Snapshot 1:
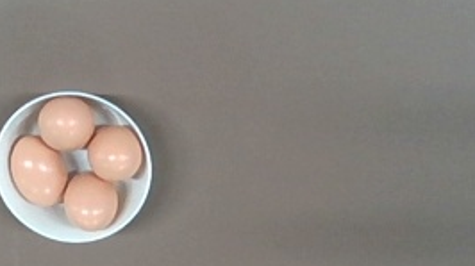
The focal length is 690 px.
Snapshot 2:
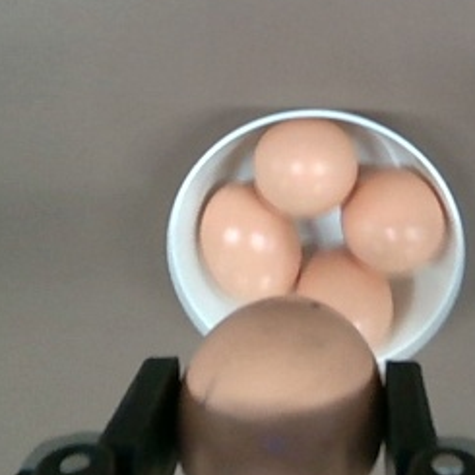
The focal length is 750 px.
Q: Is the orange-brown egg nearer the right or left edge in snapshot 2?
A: Right.
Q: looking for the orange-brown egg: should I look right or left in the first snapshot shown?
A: Left.
